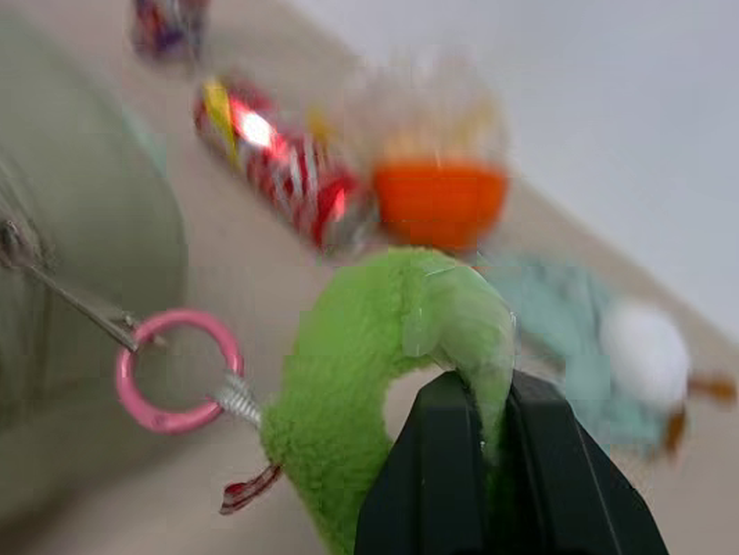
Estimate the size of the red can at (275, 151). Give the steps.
Real size ≈ 15.3 cm
Edge pixels: (205, 82), (363, 237)
Size in pixels = √((363 − 205)² + (237 − 82)²) = 221 px
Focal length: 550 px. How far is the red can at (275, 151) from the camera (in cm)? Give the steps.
Distance from the camera = focal length × real size ÷ size in pixels = 550 × 15.3 ÷ 221 = 38.1 cm
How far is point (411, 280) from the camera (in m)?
0.102
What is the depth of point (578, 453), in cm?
7.0
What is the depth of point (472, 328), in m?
0.091
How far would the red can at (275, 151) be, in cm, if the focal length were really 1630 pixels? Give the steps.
Distance from the camera = focal length × real size ÷ size in pixels = 1630 × 15.3 ÷ 221 = 112.8 cm
